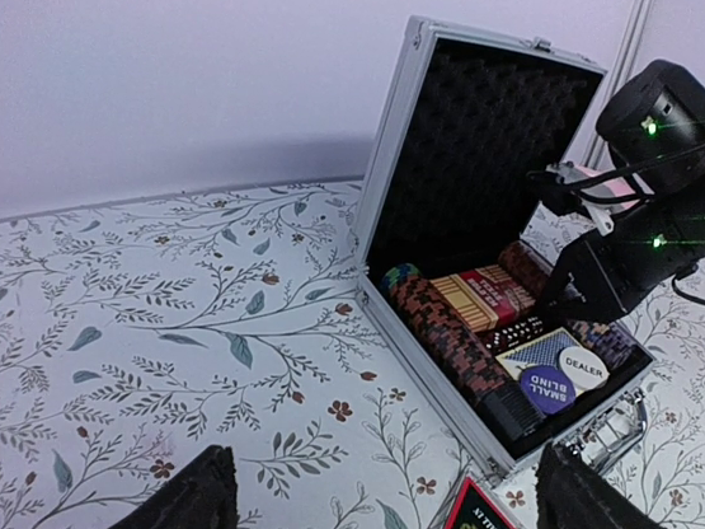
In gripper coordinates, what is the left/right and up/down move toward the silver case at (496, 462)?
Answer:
Shift 6.9 cm right and 13.9 cm down.
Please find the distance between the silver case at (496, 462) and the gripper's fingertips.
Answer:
About 18.6 cm straight-line.
